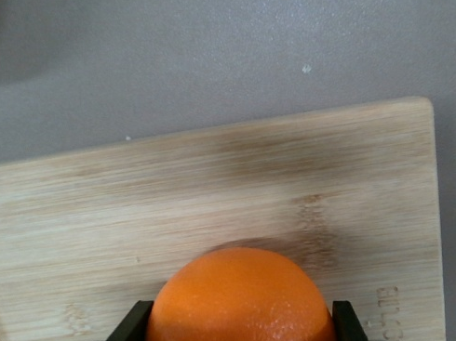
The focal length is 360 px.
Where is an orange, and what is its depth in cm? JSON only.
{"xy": [241, 327], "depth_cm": 11.9}
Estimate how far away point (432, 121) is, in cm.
15.1
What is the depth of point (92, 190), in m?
0.16
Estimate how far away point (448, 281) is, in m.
0.18
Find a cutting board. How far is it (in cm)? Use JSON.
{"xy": [78, 234], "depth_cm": 16.9}
